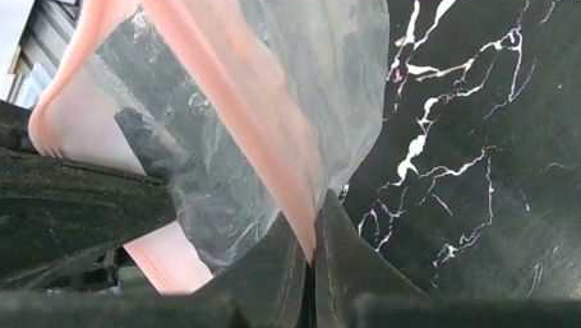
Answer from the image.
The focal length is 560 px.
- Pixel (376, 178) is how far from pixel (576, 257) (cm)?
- I'd say 12.3 cm.
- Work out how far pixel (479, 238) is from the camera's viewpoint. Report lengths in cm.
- That's 30.6 cm.
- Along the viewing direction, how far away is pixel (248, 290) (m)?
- I'd say 0.083 m.
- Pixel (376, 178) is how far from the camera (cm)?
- Estimated at 34.8 cm.
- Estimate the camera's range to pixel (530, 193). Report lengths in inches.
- It's 11.4 in away.
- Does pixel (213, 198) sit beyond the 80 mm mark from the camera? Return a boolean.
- True
